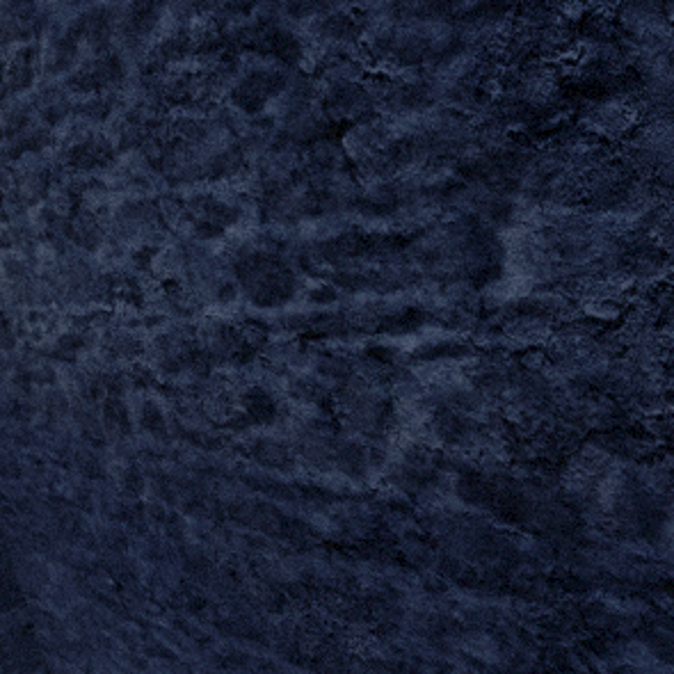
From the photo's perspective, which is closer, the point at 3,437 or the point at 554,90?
the point at 554,90

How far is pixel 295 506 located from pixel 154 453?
2.45 feet

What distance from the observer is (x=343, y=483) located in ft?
7.84

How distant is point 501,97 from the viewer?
155 cm

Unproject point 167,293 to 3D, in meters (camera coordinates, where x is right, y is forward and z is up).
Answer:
(-0.60, 2.56, 0.17)

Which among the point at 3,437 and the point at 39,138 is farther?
the point at 3,437

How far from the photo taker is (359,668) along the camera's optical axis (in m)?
2.71

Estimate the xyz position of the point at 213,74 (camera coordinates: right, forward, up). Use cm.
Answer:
(-36, 203, 77)

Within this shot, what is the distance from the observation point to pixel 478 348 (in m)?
1.87

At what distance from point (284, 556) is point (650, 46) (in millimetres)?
2058

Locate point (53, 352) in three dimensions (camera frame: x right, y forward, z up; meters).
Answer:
(-1.25, 3.25, -0.05)

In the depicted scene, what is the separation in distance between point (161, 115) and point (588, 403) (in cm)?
149

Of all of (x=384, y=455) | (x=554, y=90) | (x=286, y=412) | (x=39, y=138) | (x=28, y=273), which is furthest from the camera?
(x=28, y=273)

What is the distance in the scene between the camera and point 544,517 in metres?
1.97

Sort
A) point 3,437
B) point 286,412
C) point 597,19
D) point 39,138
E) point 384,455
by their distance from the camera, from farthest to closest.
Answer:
point 3,437 > point 39,138 > point 286,412 > point 384,455 > point 597,19

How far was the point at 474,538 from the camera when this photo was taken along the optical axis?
7.04 feet

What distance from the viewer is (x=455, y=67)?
1.58m

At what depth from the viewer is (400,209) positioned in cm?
183

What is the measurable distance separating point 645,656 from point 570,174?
46.3 inches

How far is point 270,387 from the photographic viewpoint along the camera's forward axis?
243 centimetres

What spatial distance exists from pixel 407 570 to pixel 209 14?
173 cm

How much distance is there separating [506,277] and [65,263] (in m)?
1.91

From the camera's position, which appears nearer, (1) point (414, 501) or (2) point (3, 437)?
(1) point (414, 501)
